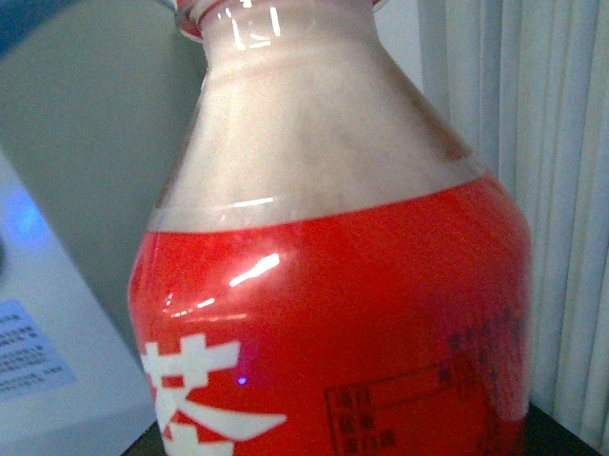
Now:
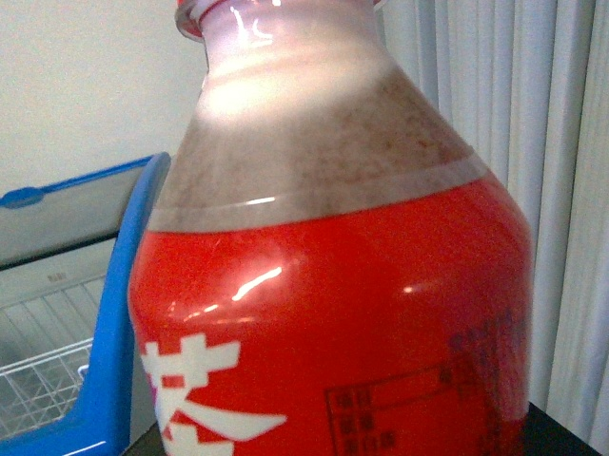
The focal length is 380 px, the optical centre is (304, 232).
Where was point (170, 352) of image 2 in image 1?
on the gripper
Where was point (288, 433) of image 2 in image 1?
moved
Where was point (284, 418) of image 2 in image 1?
moved
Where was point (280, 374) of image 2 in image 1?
moved
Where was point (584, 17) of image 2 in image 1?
out of view
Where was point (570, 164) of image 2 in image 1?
out of view
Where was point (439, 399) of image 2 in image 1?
on the gripper
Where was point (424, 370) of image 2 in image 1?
on the gripper
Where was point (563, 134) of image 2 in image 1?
out of view
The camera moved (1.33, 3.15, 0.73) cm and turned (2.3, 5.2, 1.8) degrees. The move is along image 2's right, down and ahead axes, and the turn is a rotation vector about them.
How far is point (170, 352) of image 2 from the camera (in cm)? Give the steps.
In image 1: it moves with the camera, so can't triangulate
Estimated depth ≈ 6.4 cm
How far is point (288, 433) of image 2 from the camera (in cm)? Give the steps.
In image 1: it moved, so can't triangulate
Estimated depth ≈ 6.1 cm
